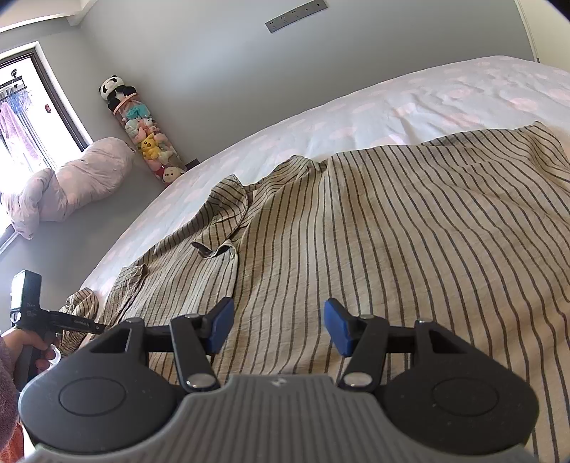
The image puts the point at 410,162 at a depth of 32.1cm.
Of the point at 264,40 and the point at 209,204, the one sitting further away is the point at 264,40.
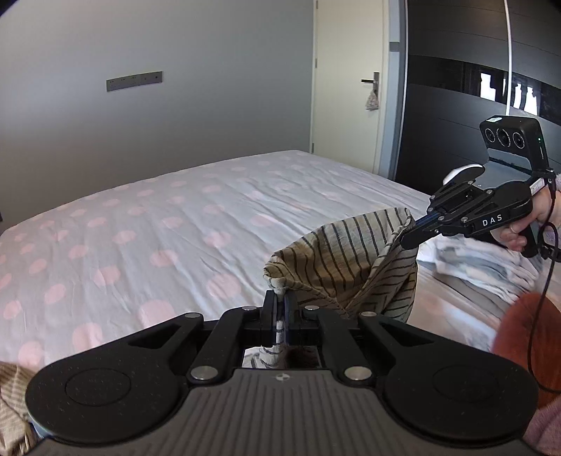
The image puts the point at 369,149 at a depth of 215.9cm.
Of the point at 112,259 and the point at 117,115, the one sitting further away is the point at 117,115.
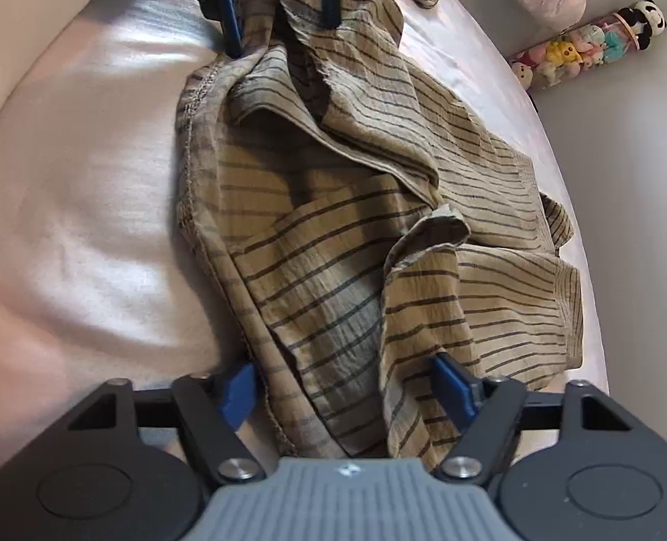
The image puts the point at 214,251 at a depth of 12.6cm.
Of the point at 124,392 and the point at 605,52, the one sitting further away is the point at 605,52.
